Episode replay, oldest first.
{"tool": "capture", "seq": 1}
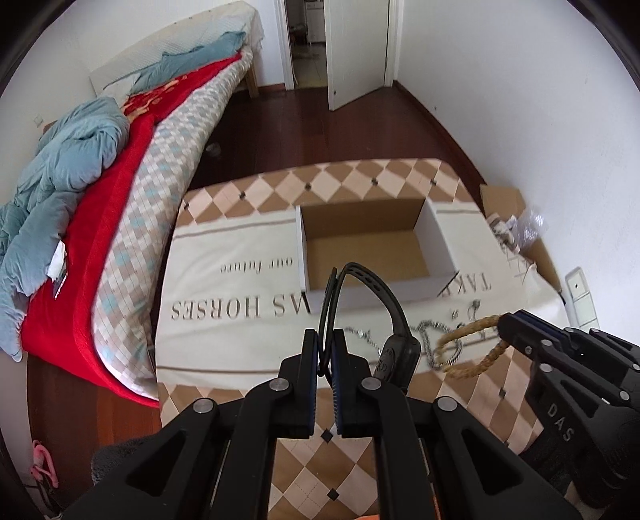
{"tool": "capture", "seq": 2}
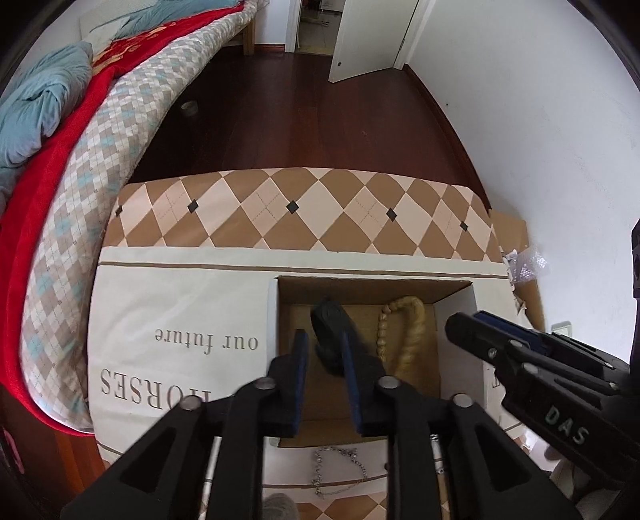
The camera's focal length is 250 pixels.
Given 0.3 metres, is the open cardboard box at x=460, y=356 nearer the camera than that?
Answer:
Yes.
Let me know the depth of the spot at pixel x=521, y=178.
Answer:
0.662 metres.
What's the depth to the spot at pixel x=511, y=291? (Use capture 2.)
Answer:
Its depth is about 0.287 metres.
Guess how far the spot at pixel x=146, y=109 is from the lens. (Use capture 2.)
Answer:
Looks like 0.332 metres.
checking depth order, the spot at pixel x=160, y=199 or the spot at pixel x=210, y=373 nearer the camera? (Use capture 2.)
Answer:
The nearer one is the spot at pixel x=210, y=373.
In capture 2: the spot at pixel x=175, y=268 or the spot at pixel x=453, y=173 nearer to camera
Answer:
The spot at pixel x=175, y=268, I think.
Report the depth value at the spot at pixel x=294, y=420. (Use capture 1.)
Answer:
Roughly 0.068 metres from the viewpoint.
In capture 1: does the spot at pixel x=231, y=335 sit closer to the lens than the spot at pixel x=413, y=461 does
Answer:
No.
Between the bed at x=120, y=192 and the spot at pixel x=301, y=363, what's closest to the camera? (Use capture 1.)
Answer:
Going with the spot at pixel x=301, y=363.
